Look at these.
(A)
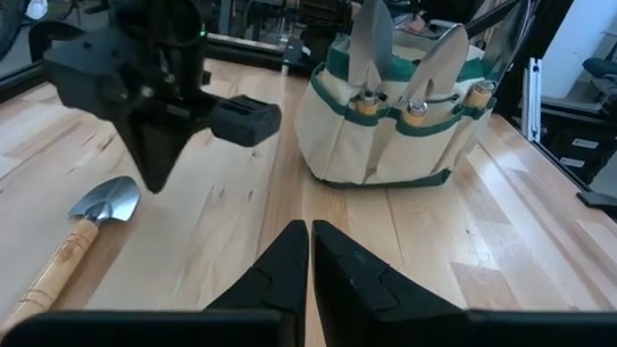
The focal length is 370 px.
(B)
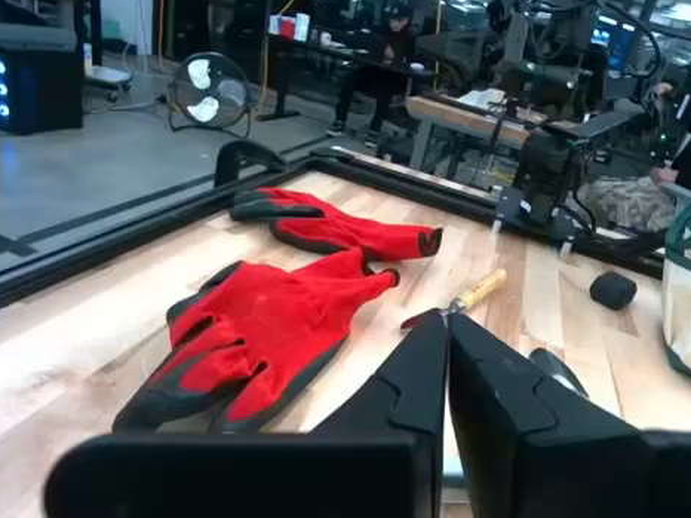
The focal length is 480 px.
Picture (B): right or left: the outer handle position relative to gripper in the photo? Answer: Right.
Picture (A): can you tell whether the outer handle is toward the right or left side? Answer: Left.
